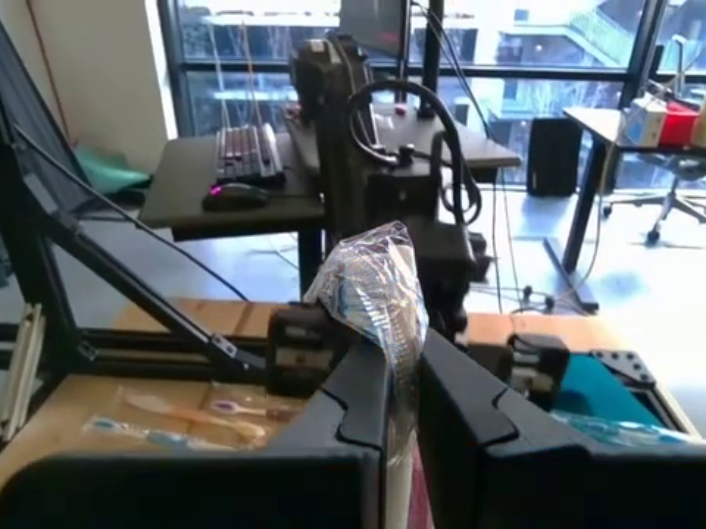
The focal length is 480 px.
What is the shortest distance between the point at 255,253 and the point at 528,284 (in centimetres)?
149.0

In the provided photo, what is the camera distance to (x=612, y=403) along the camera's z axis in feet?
1.659

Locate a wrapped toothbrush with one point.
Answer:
(378, 300)

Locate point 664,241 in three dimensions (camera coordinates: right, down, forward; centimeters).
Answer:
(190.7, -13.9, 288.4)

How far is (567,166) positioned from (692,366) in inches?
64.31

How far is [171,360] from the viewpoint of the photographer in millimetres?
612

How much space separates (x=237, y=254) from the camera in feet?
8.831

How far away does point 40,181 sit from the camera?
19.71 inches

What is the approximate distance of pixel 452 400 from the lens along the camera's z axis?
0.070 meters

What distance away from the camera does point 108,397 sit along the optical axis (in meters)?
0.570

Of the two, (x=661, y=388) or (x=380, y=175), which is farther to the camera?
(x=661, y=388)

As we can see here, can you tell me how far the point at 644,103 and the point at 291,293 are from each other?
1716mm

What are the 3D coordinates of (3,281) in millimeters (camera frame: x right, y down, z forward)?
(-1761, 86, 2398)

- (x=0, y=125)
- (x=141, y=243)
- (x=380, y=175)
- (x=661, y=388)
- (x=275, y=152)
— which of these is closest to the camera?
(x=380, y=175)

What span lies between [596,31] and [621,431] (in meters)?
3.308

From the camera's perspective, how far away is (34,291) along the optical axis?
548mm

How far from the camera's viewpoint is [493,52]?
10.286 feet

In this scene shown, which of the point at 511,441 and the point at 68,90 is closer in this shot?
the point at 511,441
